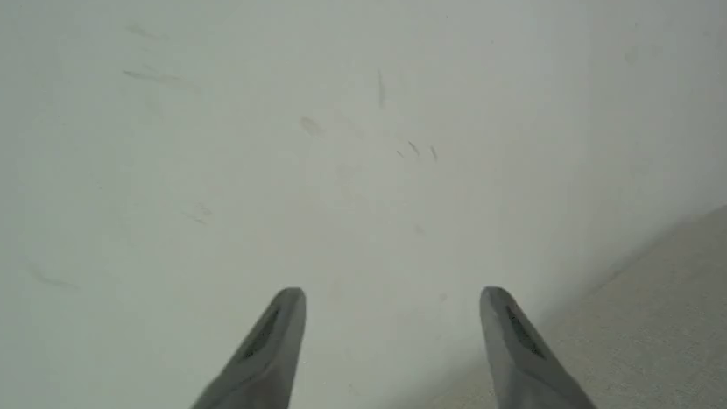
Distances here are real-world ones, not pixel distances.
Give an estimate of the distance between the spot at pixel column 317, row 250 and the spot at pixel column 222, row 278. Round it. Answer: Around 3in.
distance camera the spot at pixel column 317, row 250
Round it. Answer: Maybe 15in.
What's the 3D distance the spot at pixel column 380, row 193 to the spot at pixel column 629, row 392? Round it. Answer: approx 10in
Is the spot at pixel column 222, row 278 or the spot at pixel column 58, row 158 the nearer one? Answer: That's the spot at pixel column 58, row 158.
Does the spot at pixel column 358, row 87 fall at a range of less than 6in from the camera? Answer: Nope
